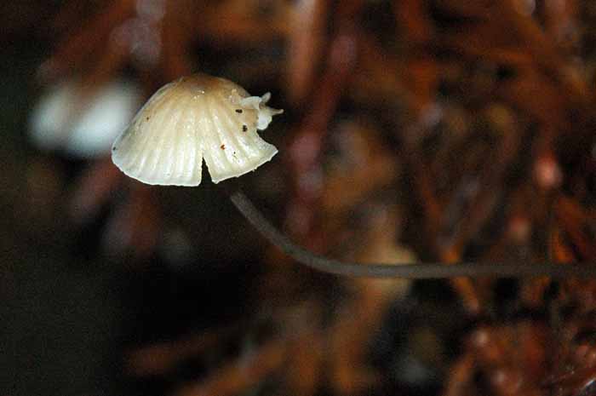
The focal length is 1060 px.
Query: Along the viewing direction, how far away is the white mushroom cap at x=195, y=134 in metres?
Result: 0.079 m
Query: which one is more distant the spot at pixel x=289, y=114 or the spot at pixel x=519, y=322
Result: The spot at pixel x=289, y=114
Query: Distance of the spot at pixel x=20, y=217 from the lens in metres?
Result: 0.117 m
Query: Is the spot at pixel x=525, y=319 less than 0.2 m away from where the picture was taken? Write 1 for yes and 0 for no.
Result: 1
